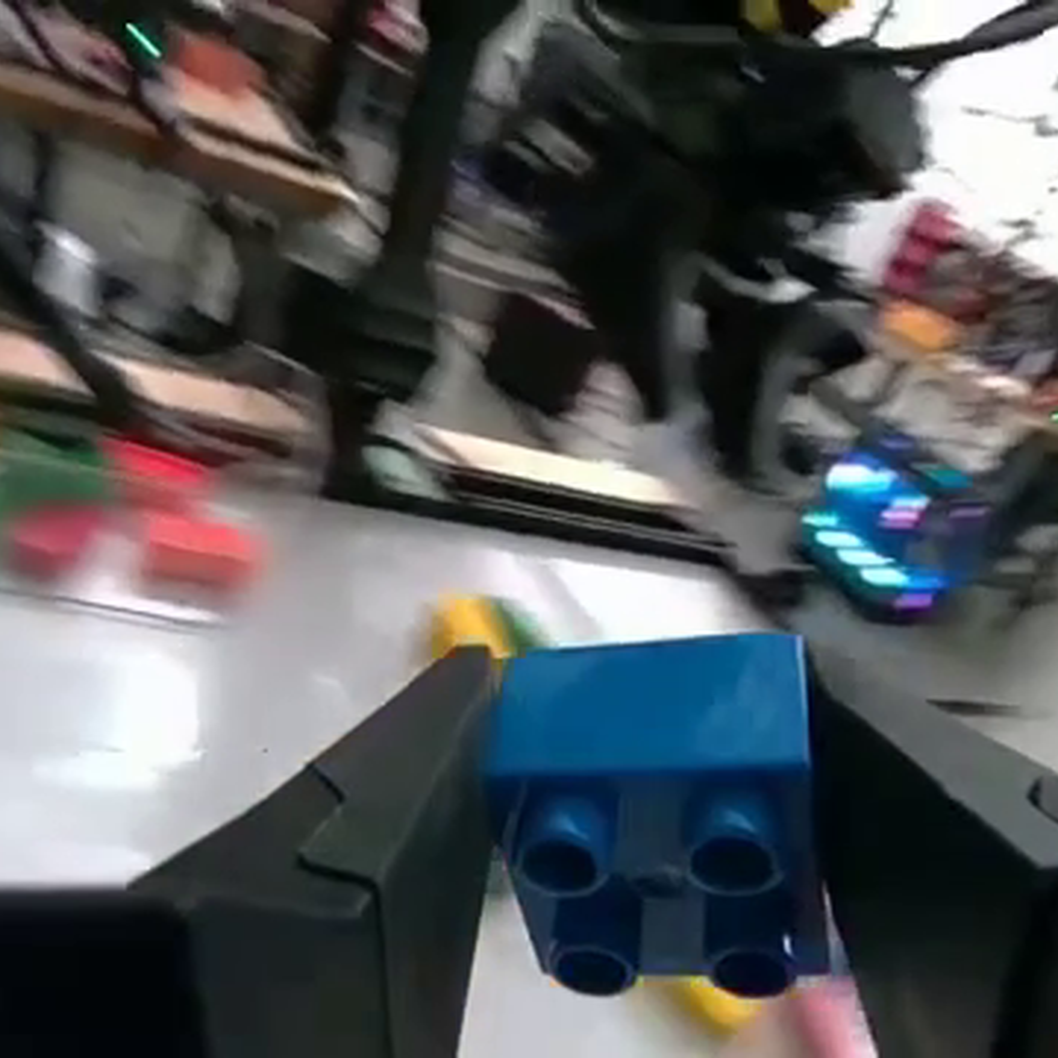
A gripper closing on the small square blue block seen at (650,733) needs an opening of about 3.0 centimeters.
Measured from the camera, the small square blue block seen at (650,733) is 9.0 centimeters away.
